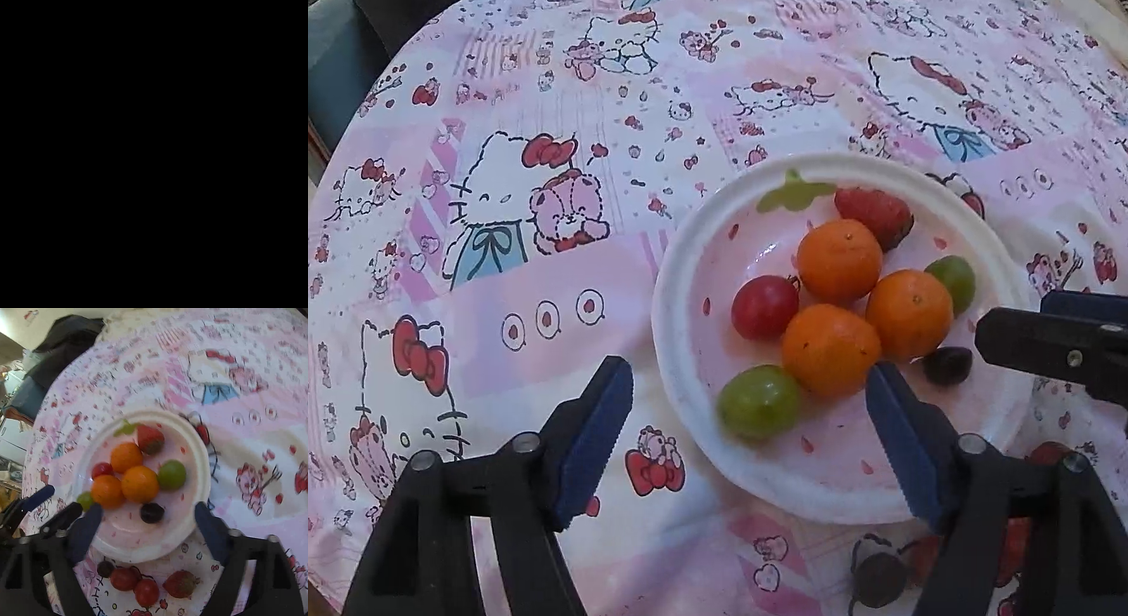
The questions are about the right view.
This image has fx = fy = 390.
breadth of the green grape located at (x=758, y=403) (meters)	0.036
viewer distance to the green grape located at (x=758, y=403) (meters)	0.144
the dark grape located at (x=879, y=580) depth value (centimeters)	11.5
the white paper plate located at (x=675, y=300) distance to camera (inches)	6.9
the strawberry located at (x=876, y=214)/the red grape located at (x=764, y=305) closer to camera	red grape
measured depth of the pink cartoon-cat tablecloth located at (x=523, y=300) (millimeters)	172
